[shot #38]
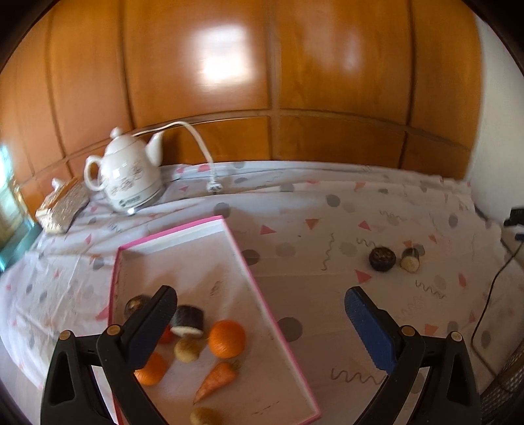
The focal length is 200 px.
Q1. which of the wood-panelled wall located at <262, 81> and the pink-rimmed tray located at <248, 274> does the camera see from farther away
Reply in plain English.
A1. The wood-panelled wall, I'd say.

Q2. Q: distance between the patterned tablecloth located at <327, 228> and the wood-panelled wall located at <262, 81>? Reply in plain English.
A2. ~0.358 m

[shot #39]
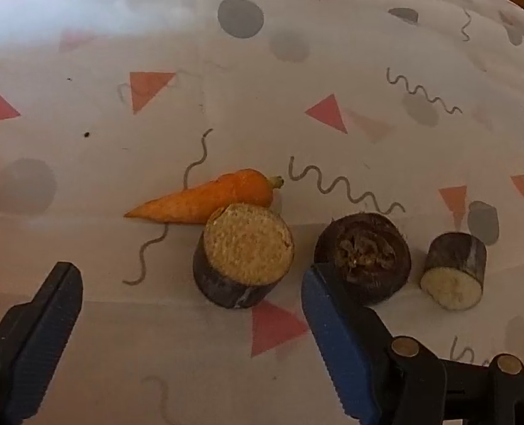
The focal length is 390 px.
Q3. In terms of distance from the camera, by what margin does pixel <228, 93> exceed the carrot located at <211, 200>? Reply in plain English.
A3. Around 0.048 m, I think.

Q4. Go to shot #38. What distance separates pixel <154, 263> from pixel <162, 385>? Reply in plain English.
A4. Around 0.186 m, point to point.

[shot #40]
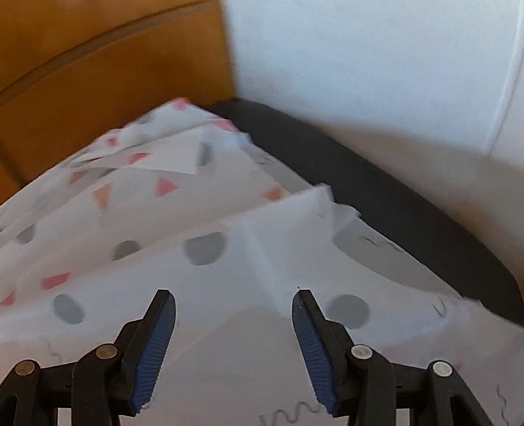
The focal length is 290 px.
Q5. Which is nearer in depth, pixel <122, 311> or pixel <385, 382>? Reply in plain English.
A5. Pixel <385, 382>, by the look of it.

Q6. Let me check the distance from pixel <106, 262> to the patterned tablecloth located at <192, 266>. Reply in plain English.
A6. Roughly 0.118 m.

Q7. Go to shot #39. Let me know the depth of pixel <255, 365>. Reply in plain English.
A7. 0.146 m or so.

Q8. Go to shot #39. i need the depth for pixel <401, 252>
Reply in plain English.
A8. Depth: 0.163 m.

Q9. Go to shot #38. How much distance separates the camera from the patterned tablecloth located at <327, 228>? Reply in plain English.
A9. 0.339 m or so.

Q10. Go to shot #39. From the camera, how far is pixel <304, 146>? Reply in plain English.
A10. The camera is 0.204 m from pixel <304, 146>.

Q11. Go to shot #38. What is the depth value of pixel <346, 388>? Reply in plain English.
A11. Pixel <346, 388> sits about 0.141 m away.

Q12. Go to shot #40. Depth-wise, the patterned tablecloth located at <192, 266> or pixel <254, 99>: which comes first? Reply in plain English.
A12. The patterned tablecloth located at <192, 266> is the nearer one.

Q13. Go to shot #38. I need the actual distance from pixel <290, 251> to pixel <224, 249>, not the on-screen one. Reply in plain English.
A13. I'd say 0.099 m.

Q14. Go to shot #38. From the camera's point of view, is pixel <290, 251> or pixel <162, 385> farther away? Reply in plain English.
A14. The farther one is pixel <290, 251>.

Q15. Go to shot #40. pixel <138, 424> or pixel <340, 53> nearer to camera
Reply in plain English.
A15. Pixel <138, 424>, it seems.

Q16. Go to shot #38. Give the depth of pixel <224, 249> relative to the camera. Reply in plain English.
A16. Close to 0.297 m.

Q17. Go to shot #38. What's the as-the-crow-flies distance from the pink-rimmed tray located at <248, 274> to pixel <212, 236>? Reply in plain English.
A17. Looks like 0.116 m.

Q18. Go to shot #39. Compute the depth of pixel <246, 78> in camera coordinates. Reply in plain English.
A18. Roughly 0.214 m.

